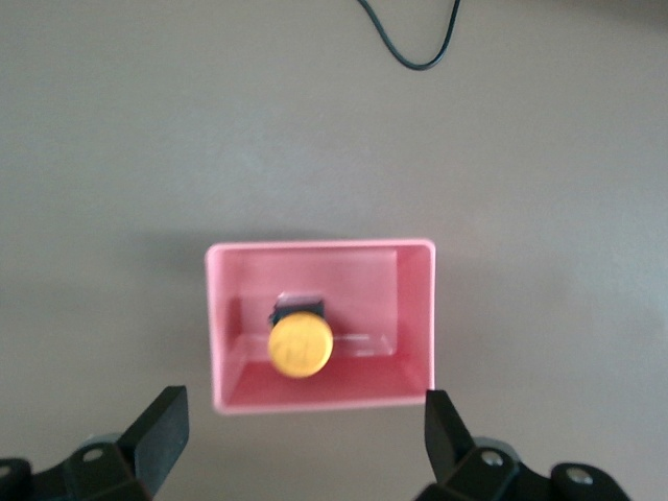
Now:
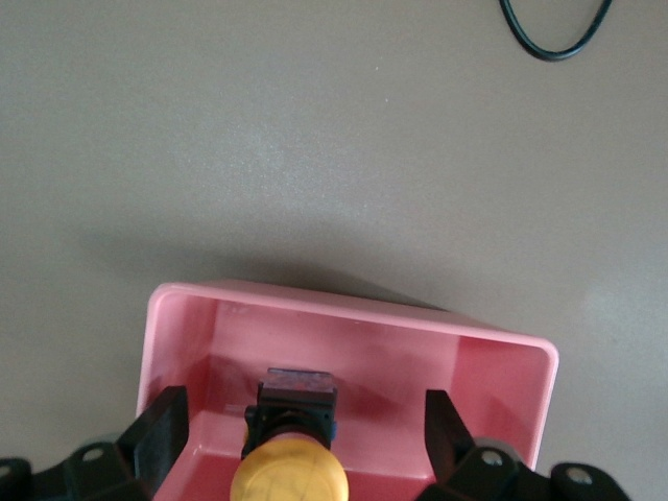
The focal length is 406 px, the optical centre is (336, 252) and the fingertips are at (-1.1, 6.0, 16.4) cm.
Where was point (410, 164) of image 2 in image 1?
[344, 153]
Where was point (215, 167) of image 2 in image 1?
[220, 178]
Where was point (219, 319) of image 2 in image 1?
[245, 270]
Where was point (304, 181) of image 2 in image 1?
[278, 176]
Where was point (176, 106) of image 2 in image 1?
[189, 144]
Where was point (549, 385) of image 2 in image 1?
[432, 264]
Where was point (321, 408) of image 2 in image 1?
[314, 306]
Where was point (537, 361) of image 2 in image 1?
[426, 254]
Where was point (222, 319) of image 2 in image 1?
[247, 269]
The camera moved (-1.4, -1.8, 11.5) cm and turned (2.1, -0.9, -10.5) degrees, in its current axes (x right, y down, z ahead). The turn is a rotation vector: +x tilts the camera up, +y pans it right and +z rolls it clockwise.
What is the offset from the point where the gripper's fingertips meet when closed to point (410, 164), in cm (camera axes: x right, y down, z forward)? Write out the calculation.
In image 1: (344, 153)
Lens distortion: small
With the camera's turn undone = (344, 153) rotated by (-2.1, 0.9, 10.5) degrees = (367, 172)
Parallax in x = 367 - 410 = -43 px
Pixels from centre = 367 - 336 = 31 px
Depth = (focal length * move right - pixels from centre * move ahead) / parallax = (406 * (-1.4) - 31 * 11.5) / (-43) = (-568.4 - 356.5) / (-43) = -924.9 / (-43) = 21.5 cm
Right of the camera = (x - centre x) * depth / focal length = (410 - 336) * 21.5 / 406 = 3.9 cm
Down from the camera = (y - centre y) * depth / focal length = (164 - 252) * 21.5 / 406 = -4.7 cm
Offset = (right, down, depth) - fingertips = (3.9, -4.7, 21.5) - (-1.1, 6.0, 16.4) = (5.0, -10.7, 5.1) cm
Would closing now pinch that exact spot? no
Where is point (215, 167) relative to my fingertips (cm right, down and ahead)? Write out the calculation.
In image 1: (220, 178)
Lens distortion: small
With the camera's turn undone = (220, 178) rotated by (-2.1, 0.9, 10.5) degrees = (241, 174)
Parallax in x = 241 - 215 = 26 px
Pixels from centre = 241 - 336 = -95 px
Depth = (focal length * move right - pixels from centre * move ahead) / parallax = (406 * (-1.4) - (-95) * 11.5) / 26 = (-568.4 - (-1092.5)) / 26 = 524.1 / 26 = 20.2 cm
Right of the camera = (x - centre x) * depth / focal length = (215 - 336) * 20.2 / 406 = -6.0 cm
Down from the camera = (y - centre y) * depth / focal length = (167 - 252) * 20.2 / 406 = -4.2 cm
Offset = (right, down, depth) - fingertips = (-6.0, -4.2, 20.2) - (-1.1, 6.0, 16.4) = (-4.9, -10.2, 3.8) cm
Would closing now pinch that exact spot? no
